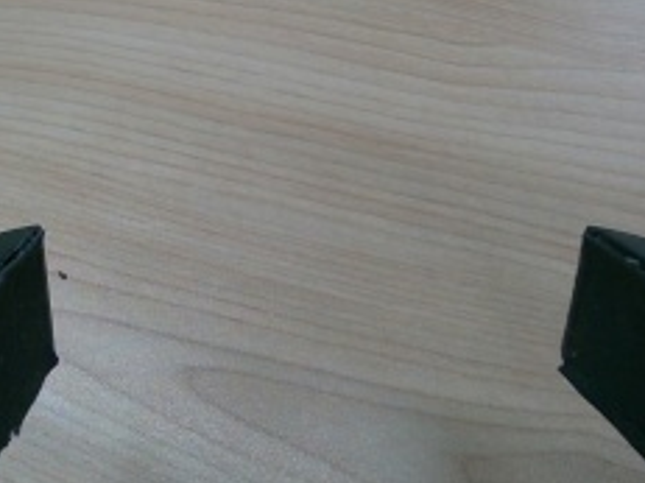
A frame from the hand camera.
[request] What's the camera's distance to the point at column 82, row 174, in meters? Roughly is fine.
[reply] 0.15
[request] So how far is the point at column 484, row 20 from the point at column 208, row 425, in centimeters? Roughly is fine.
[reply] 15
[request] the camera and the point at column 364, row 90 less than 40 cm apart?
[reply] Yep
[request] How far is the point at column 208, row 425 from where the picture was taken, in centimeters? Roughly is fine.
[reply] 12
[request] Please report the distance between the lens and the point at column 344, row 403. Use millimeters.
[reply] 125
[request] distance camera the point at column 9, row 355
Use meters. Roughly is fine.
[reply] 0.08
